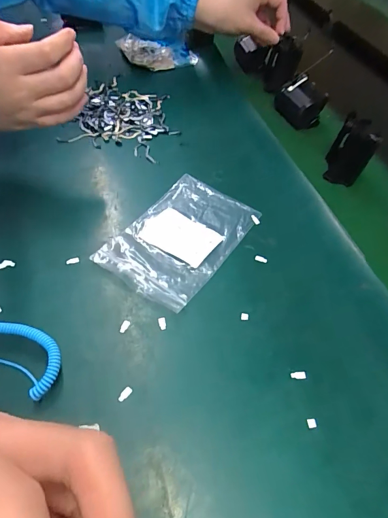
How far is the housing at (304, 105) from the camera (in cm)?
51.9
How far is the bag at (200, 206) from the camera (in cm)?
35.9
